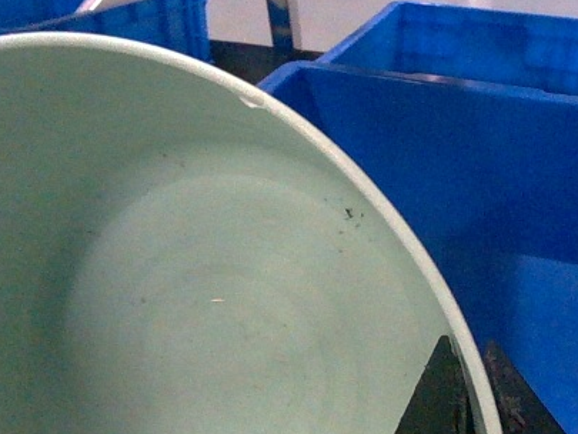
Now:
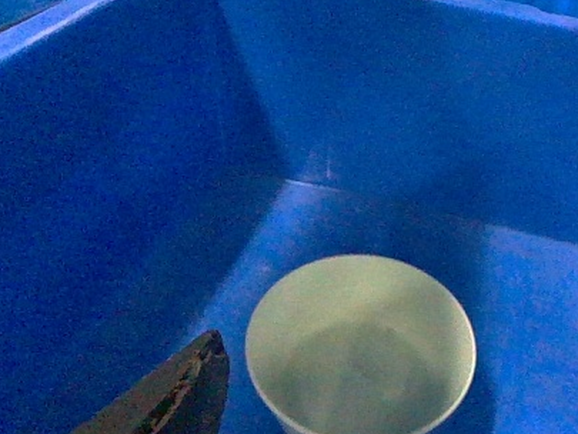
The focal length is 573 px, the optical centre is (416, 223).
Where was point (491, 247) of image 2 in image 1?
[523, 270]
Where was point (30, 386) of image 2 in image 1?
hidden
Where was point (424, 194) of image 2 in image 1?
[467, 233]
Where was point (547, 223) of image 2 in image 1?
[565, 250]
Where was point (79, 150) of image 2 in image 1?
hidden
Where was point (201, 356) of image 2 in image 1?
on the gripper
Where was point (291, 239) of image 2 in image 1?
hidden
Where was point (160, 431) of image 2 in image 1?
on the gripper
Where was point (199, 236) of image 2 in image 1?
hidden
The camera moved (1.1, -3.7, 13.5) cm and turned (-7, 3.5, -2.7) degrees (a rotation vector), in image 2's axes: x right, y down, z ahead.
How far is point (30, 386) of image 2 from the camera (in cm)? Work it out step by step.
Same point in image 1: hidden, so can't triangulate
Depth by eye ≈ 28.9 cm
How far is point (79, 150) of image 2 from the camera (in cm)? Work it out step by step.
Same point in image 1: hidden, so can't triangulate
Depth by eye ≈ 29.0 cm
